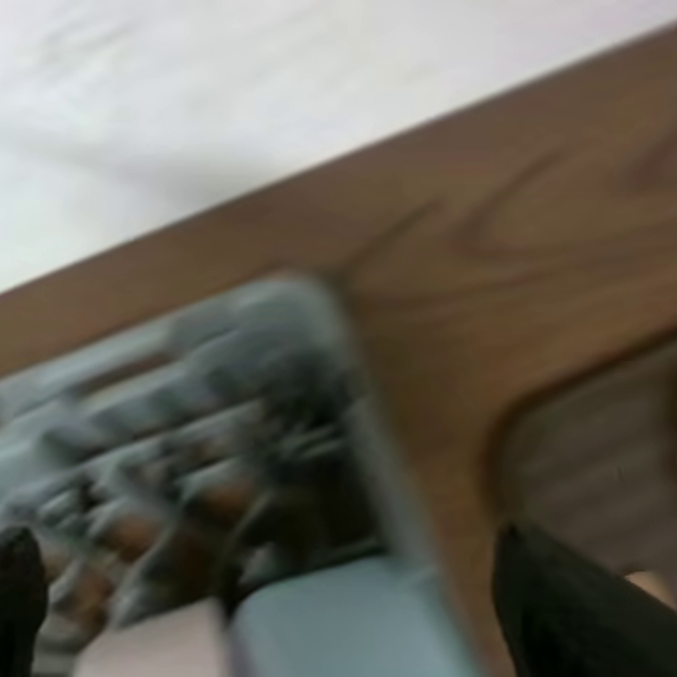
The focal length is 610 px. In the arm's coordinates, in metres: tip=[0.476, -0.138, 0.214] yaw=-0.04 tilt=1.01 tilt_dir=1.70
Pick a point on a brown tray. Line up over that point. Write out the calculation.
Brown tray: at (589, 476)
Going straight down, the gripper lands at: (339, 622)
Offset right in the image ≈ 0.108 m
Offset up in the image ≈ 0.070 m
Image right, in the arm's axes = (cos(yaw), sin(yaw)) = (cos(-0.04), sin(-0.04)) = (0.999, -0.040)
Image up, in the arm's axes = (-sin(yaw), cos(yaw)) = (0.040, 0.999)
Move = offset right × image right + offset up × image up = 0.108 × (0.999, -0.040) + 0.070 × (0.040, 0.999) = (0.111, 0.066) m
Target = tip + move = (0.476, -0.138) + (0.111, 0.066) = (0.587, -0.072) m
Distance to move = √(0.111² + 0.066²) = 0.129 m
Lined up before the move (within 0.02 m)? 0.129 ≥ 0.02, so no
